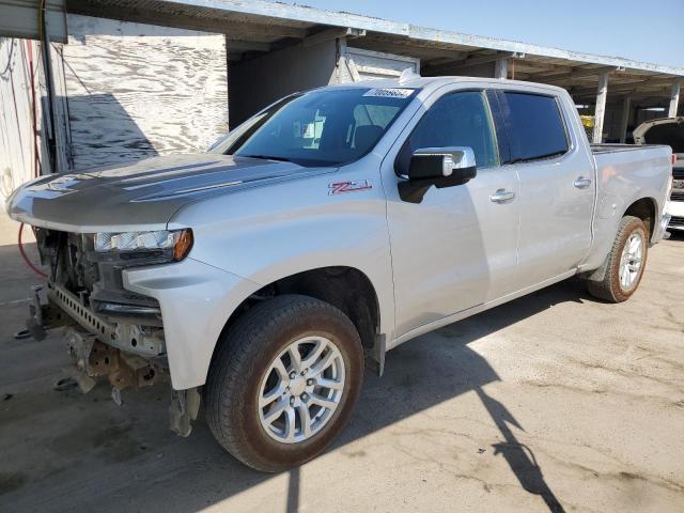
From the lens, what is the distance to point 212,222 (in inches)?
89.7

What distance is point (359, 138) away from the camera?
125 inches

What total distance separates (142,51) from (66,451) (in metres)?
6.54

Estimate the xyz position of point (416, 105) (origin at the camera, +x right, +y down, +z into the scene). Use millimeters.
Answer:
(436, -888, 3227)

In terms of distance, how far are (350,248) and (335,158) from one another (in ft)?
2.03

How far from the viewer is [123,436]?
308 cm

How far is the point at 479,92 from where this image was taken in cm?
370

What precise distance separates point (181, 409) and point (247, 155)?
1.77 metres

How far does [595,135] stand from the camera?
15125 millimetres

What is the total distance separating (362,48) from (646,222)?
6979 millimetres

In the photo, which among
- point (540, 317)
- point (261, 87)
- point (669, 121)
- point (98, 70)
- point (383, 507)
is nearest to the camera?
point (383, 507)

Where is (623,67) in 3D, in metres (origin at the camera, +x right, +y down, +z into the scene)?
(7.40, -4.95, 14.43)

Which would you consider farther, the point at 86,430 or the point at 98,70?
the point at 98,70

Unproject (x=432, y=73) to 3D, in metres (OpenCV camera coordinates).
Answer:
(2.29, -4.64, 13.91)

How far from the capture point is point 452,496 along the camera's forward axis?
2576 mm

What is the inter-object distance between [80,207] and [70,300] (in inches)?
26.6

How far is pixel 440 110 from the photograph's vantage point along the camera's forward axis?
3395mm

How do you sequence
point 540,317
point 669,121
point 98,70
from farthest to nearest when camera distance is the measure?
point 669,121, point 98,70, point 540,317

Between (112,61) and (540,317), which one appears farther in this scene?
(112,61)

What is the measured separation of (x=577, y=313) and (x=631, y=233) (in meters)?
0.91

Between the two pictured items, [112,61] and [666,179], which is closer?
[666,179]

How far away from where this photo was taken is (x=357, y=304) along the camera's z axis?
121 inches

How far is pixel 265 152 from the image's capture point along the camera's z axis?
3.53 metres
